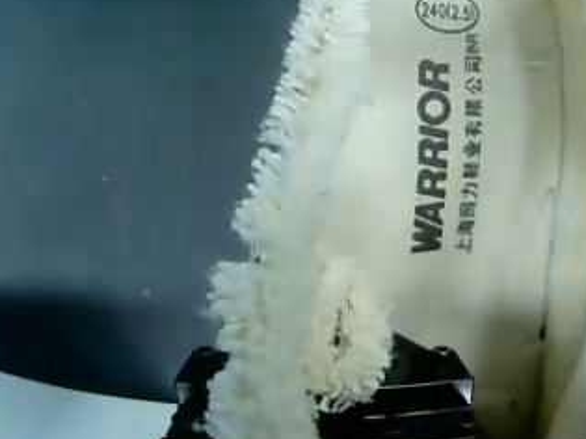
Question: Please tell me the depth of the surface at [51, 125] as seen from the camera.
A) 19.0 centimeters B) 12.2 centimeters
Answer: A)

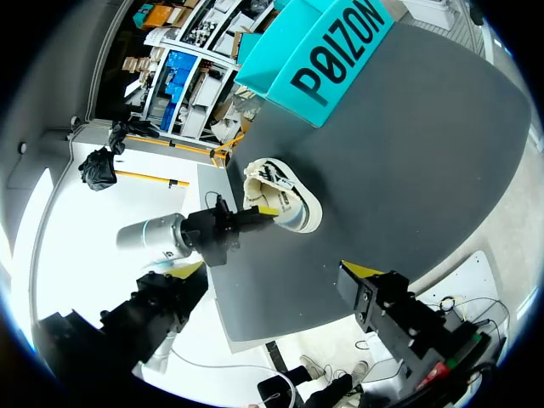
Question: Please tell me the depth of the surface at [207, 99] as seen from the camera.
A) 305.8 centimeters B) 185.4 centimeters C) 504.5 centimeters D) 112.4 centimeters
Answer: B)

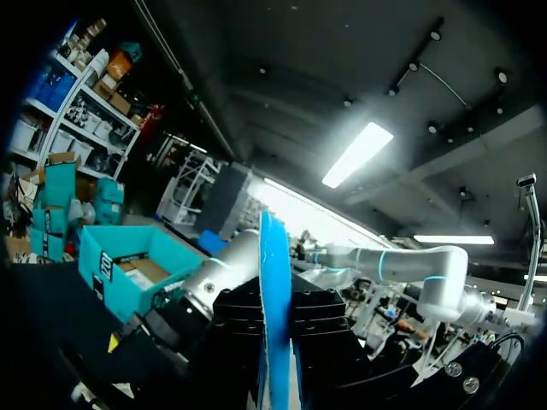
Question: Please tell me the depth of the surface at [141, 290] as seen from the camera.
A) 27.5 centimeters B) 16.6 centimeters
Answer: A)

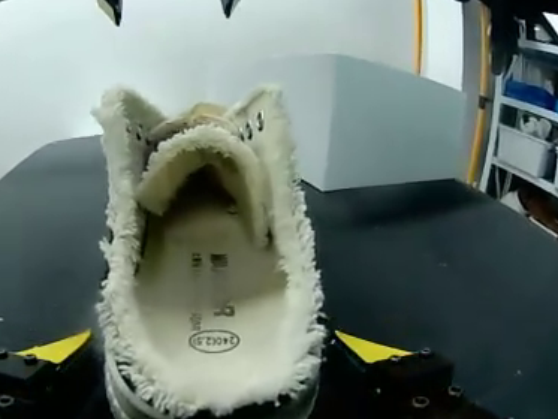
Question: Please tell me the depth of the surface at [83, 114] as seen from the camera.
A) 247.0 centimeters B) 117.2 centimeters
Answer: B)

